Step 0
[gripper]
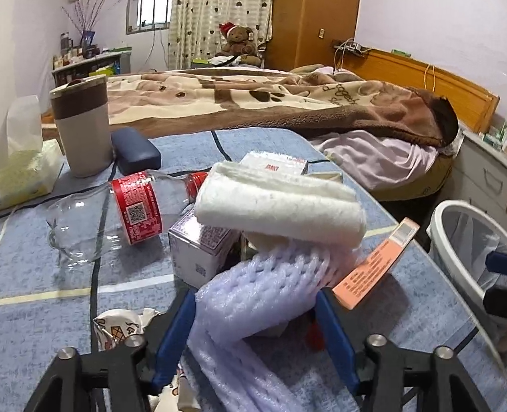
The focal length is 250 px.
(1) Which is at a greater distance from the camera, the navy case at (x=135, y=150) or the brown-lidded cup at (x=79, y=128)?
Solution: The navy case
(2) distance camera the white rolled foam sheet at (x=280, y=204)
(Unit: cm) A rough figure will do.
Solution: 14 cm
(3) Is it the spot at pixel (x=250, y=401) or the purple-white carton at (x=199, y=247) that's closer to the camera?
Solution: The spot at pixel (x=250, y=401)
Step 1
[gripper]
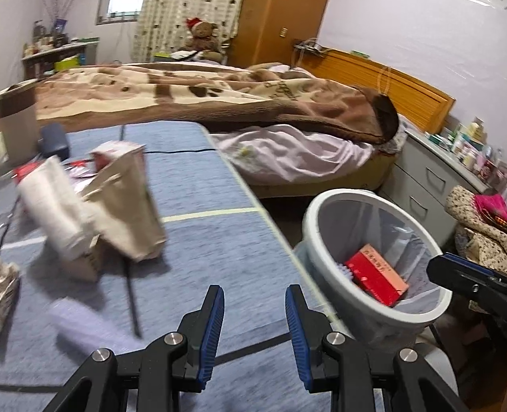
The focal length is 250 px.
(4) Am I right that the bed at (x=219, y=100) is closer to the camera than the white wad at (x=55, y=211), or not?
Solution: Nope
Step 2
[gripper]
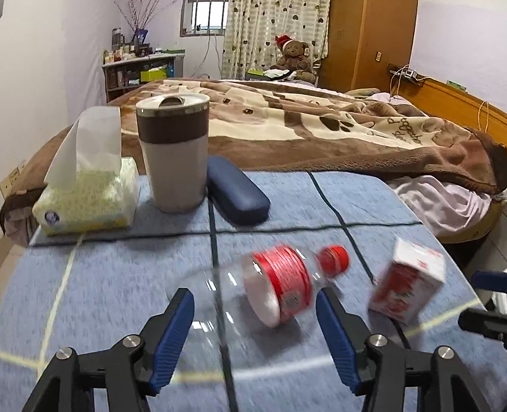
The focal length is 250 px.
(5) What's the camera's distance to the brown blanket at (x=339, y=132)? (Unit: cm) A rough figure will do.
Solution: 83 cm
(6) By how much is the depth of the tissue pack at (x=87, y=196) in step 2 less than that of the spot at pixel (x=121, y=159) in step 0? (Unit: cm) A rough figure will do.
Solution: 7 cm
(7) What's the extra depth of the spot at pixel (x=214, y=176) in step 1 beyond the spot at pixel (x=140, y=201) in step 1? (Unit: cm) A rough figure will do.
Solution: 14 cm
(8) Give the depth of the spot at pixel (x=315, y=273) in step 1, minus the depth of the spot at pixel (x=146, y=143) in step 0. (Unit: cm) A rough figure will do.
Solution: -8 cm
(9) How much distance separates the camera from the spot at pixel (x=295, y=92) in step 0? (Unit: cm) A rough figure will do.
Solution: 100 cm
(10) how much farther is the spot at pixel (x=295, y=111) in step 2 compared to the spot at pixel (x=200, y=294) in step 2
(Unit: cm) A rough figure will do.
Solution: 70 cm
